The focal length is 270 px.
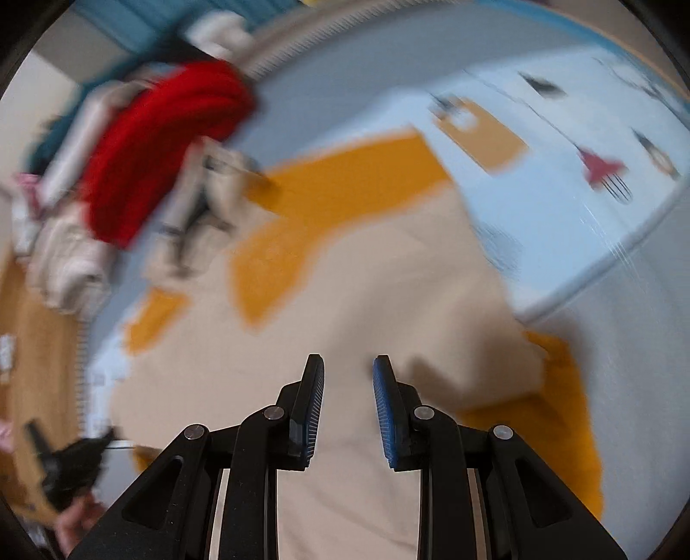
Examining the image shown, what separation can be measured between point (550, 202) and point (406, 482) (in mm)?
248

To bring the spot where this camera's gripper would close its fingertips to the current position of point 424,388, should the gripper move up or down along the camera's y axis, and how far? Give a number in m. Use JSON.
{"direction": "down", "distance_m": 0.027}

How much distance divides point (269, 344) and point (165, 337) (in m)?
0.200

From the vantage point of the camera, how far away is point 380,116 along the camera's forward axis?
29.1 centimetres

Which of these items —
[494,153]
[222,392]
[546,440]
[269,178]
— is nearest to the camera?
[546,440]

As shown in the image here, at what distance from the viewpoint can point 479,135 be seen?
0.218m

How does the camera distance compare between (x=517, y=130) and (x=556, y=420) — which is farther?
(x=517, y=130)

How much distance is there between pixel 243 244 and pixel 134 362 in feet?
0.919

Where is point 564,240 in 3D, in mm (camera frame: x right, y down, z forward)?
(172, -41, 154)

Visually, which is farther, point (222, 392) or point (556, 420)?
point (222, 392)

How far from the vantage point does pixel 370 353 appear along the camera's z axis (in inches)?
7.56

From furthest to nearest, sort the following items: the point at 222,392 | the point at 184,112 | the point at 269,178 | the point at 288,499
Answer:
the point at 184,112
the point at 269,178
the point at 222,392
the point at 288,499

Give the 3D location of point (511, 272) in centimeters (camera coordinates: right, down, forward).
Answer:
(12.4, -1.5, 17.1)

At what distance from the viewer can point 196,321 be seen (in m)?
0.300

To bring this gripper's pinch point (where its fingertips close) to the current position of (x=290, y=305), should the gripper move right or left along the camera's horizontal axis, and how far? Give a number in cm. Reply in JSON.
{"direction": "left", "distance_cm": 5.1}

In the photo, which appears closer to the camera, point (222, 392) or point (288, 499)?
point (288, 499)

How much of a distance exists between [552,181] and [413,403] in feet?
0.750

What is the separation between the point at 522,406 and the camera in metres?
0.130

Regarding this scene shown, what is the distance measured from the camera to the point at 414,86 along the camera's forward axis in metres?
0.289

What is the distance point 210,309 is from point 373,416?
0.228 m

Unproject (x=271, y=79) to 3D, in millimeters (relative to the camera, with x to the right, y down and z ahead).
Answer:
(-229, -656, 596)

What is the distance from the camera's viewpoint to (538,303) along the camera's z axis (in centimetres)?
15.4

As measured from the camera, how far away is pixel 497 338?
14.8 centimetres

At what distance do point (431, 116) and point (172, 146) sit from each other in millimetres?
552

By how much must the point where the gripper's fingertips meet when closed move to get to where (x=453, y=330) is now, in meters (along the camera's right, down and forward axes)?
(0.069, -0.012, 0.035)

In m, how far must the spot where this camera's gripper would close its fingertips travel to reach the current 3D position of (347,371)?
0.072

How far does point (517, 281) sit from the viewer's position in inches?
6.54
